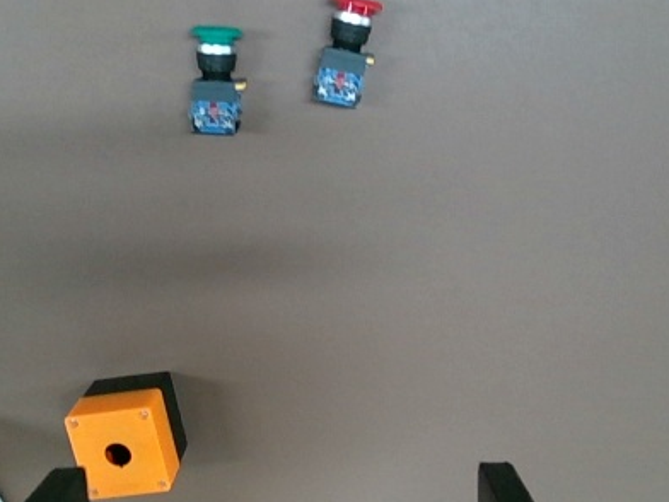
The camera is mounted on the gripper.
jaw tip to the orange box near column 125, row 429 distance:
40.7 centimetres.
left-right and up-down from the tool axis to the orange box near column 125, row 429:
Left by 14.9 centimetres / down by 13.8 centimetres.
